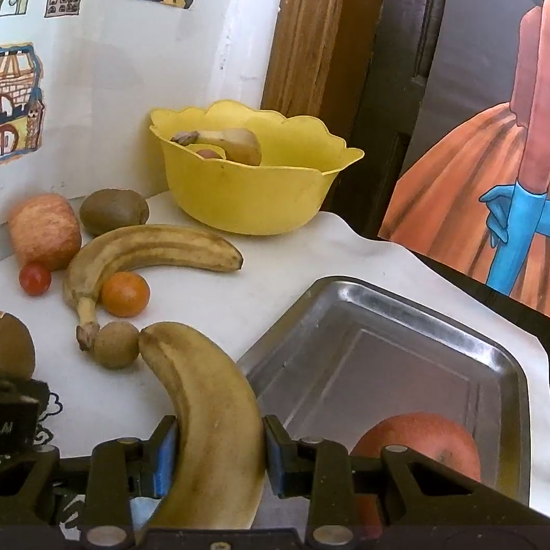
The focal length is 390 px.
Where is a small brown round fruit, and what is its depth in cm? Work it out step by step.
Location: (115, 345)
Endpoints: (113, 321), (113, 369)
Size in pixels = 369 − 321 = 48 px
Physical size ≈ 2.8 cm
Depth = focal length × physical size ÷ size in pixels = 390 × 2.8 ÷ 48 = 22.8 cm
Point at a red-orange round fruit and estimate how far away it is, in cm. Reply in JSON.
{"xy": [423, 440], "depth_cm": 14.9}
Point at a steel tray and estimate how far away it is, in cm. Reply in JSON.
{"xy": [396, 367], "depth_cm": 26.7}
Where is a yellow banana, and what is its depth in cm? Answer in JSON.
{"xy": [210, 398], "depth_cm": 13.4}
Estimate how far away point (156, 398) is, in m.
0.218
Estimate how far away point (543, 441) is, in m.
0.226
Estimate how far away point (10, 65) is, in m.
0.212
